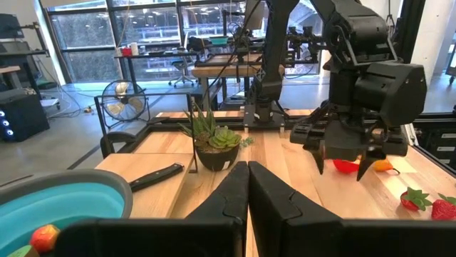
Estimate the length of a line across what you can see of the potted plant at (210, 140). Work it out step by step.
Physical span ≈ 11.5 cm
Endpoints: (193, 128), (235, 158)
Span in the image = √((235 - 193)² + (158 - 128)²) = 52 px
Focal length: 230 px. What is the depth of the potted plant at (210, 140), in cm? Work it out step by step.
Depth = focal length × physical span / span in the image = 230 × 11.5 / 52 = 50.9 cm
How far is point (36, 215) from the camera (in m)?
0.29
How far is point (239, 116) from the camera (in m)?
0.81
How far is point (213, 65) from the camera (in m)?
1.99
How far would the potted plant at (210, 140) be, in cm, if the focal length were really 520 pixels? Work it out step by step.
Depth = focal length × physical span / span in the image = 520 × 11.5 / 52 = 115.0 cm
